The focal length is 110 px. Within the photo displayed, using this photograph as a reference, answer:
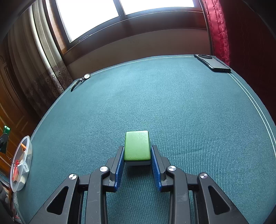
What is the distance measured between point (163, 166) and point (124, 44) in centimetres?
65.8

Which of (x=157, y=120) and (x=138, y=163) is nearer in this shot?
(x=138, y=163)

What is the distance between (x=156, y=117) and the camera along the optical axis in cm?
16.6

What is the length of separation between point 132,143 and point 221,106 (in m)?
0.162

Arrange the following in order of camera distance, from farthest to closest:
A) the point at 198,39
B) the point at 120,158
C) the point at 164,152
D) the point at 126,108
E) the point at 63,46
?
the point at 63,46 > the point at 198,39 > the point at 126,108 > the point at 164,152 > the point at 120,158

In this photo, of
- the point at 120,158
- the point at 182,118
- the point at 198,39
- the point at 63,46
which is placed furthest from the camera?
the point at 63,46

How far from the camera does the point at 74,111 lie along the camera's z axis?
0.261 meters

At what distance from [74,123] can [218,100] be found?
1.020 feet

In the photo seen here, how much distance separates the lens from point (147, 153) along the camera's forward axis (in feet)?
0.357

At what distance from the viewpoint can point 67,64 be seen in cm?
64.5

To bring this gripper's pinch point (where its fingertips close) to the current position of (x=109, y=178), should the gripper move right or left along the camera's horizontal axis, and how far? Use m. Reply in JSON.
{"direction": "left", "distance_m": 0.023}

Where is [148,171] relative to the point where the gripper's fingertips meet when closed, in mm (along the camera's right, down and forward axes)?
(10, 22, -15)

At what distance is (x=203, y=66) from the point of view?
0.823 ft

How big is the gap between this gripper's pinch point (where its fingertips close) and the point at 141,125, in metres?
0.045

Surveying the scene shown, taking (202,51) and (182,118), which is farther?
(202,51)

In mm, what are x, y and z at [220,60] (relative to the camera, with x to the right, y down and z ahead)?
(325, -237, 273)

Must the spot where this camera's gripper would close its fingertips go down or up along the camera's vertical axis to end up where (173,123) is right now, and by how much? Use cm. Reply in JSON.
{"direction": "up", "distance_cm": 3.3}

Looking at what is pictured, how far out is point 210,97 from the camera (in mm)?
164

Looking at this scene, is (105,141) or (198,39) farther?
(198,39)

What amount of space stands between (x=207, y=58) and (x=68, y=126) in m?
0.492

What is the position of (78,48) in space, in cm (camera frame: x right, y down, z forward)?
(-44.2, -52.5, 54.4)

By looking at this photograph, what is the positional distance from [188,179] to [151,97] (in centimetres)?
16.5

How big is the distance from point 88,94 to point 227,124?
0.363 metres

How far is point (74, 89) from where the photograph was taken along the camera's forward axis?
0.407 m

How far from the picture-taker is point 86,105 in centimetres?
25.9

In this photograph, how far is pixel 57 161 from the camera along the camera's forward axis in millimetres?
154

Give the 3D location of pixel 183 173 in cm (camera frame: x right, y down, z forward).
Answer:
(3.4, 4.0, 6.8)
